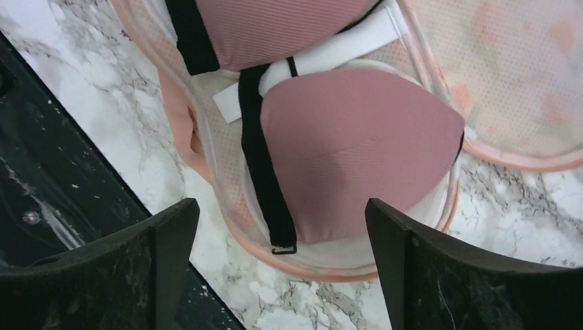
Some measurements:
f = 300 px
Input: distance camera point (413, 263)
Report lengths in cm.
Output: 9.2 centimeters
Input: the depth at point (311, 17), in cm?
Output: 18.4 centimeters
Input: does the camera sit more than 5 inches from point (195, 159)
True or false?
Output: True
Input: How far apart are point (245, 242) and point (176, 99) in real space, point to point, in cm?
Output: 11.7 centimeters
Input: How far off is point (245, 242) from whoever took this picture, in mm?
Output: 219 millimeters
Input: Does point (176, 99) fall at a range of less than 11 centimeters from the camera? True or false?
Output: False
